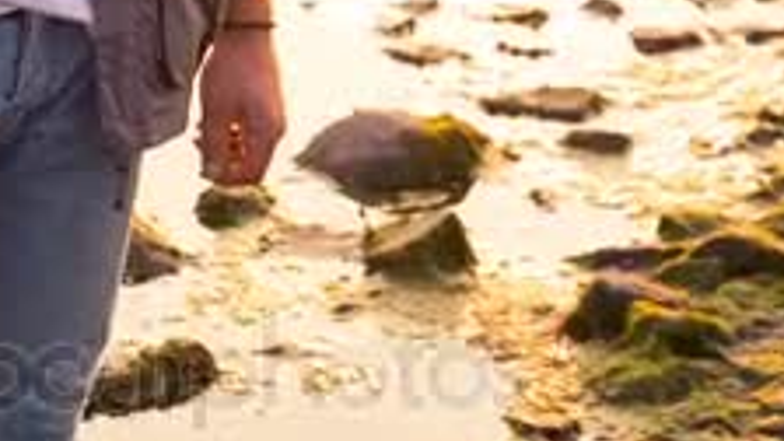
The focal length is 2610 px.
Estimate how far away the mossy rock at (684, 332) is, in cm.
737.9
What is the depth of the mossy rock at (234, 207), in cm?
870.3
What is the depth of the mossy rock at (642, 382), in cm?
719.5
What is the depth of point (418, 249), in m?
8.094
